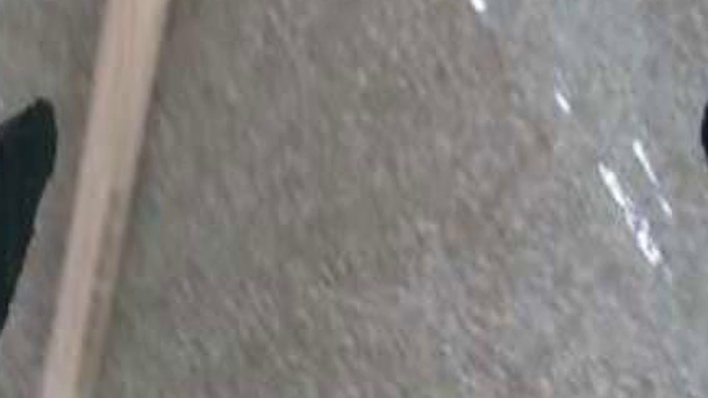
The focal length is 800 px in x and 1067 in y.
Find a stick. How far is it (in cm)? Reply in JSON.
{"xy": [86, 334], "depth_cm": 21.5}
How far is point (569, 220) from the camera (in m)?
0.237
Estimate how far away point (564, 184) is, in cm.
23.6
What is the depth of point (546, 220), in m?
0.236
